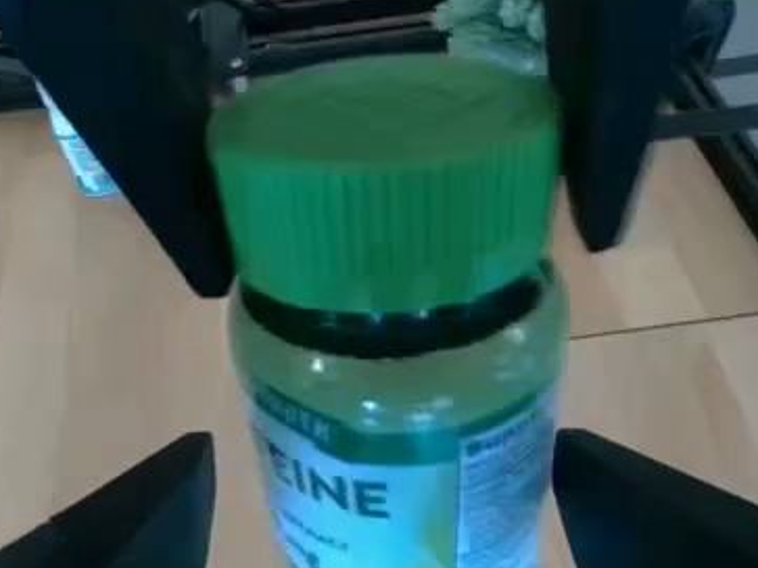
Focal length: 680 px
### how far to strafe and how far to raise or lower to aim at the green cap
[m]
0.005 m left, then 0.046 m up

